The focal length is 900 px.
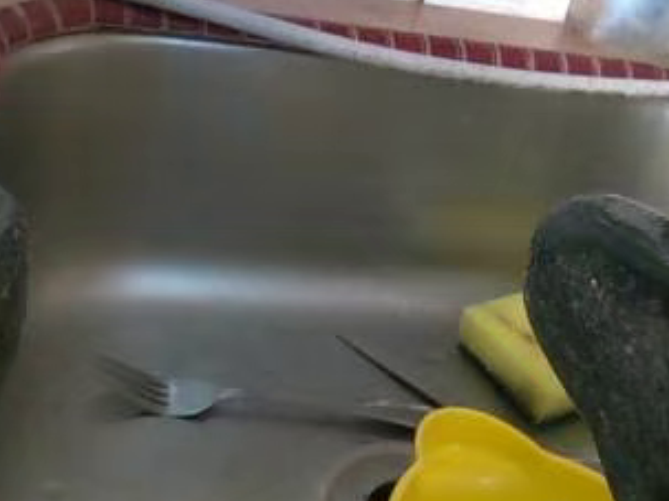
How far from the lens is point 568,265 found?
0.100m

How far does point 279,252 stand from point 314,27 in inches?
4.75

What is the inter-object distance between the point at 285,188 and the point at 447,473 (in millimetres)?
169

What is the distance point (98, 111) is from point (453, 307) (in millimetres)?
229

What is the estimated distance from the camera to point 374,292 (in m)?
0.500

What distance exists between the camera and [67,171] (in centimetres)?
39.2

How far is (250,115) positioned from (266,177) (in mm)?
36

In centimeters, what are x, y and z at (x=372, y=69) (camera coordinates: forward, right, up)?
(43.5, 1.8, 8.9)

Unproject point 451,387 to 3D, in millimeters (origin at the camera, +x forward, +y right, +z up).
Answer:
(478, 58, -69)

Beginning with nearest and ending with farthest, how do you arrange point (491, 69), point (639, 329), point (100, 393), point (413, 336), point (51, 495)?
point (639, 329) → point (51, 495) → point (100, 393) → point (491, 69) → point (413, 336)

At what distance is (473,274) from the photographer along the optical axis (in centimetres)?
51.5

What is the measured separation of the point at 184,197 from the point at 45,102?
96mm

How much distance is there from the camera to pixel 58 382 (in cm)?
39.4

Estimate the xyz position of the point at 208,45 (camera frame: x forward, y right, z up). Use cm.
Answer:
(41.0, -5.9, 9.7)

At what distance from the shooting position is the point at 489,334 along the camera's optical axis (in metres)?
0.486

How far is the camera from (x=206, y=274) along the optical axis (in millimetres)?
465

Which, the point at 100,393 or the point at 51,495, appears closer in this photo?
the point at 51,495

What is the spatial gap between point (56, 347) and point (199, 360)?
72 mm

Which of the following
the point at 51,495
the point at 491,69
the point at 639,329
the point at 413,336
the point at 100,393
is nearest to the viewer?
the point at 639,329

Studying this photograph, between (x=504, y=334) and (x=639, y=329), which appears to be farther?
(x=504, y=334)

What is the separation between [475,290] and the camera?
51.6cm

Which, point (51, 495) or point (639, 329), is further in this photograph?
point (51, 495)

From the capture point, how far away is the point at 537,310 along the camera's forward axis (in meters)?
0.107
